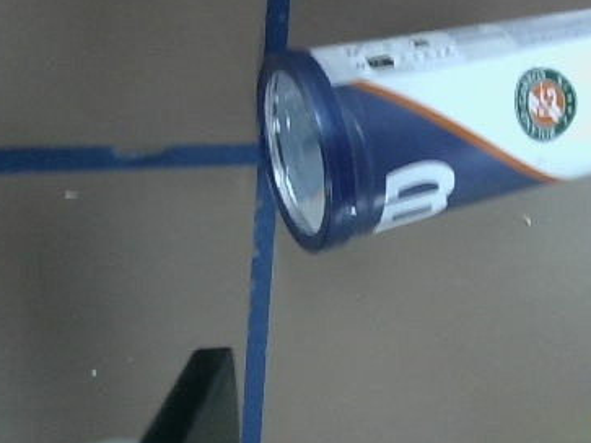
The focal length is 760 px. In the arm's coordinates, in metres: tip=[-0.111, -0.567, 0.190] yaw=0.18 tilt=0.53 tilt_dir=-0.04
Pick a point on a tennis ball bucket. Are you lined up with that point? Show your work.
Tennis ball bucket: pixel (389, 132)
Spot straight below the gripper: (220, 142)
Error right in the image ≈ 0.042 m
Error up in the image ≈ 0.015 m
Image right, in the arm's axes = (cos(yaw), sin(yaw)) = (cos(0.18), sin(0.18)) = (0.984, 0.179)
Image up, in the arm's axes = (-sin(yaw), cos(yaw)) = (-0.179, 0.984)
Move = error right × image right + error up × image up = 0.042 × (0.984, 0.179) + 0.015 × (-0.179, 0.984) = (0.039, 0.022) m
Target = tip + move = (-0.111, -0.567) + (0.039, 0.022) = (-0.072, -0.545) m
Distance to move = √(0.039² + 0.022²) = 0.045 m
Lined up (within 0.02 m)? 0.045 ≥ 0.02, so no
